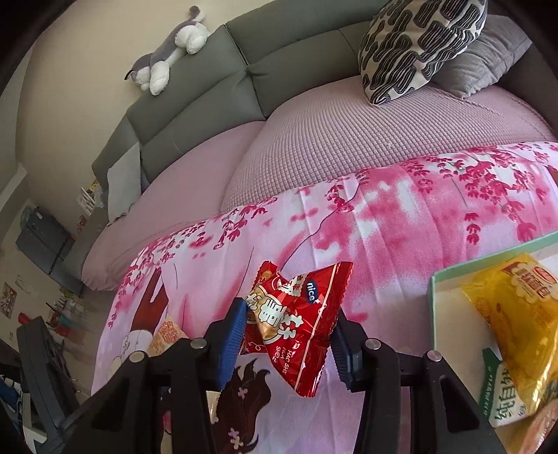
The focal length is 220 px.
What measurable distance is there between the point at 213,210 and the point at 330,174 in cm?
26.3

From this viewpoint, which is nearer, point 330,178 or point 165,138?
point 330,178

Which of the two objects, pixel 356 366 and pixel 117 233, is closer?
pixel 356 366

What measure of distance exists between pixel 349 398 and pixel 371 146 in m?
0.289

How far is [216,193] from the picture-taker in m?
0.467

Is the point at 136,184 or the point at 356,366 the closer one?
the point at 356,366

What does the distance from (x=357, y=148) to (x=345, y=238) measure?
0.157 m

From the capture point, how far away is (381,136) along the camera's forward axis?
25.3 centimetres

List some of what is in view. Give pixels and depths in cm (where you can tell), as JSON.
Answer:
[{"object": "grey sofa", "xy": [195, 115], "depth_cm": 75.3}, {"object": "cream wall", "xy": [80, 52]}]

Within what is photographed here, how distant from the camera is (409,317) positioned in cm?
12.6

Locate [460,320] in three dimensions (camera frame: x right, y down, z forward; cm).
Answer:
(12.0, 5.0, 10.2)

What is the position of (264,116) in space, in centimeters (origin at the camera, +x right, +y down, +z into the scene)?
(-7.2, -51.5, 73.9)

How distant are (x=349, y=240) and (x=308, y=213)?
0.062 m

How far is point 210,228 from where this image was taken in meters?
0.322

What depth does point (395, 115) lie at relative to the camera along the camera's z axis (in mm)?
254

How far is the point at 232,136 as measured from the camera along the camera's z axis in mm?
673

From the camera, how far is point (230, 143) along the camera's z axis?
2.061 ft

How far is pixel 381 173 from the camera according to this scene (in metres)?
0.214
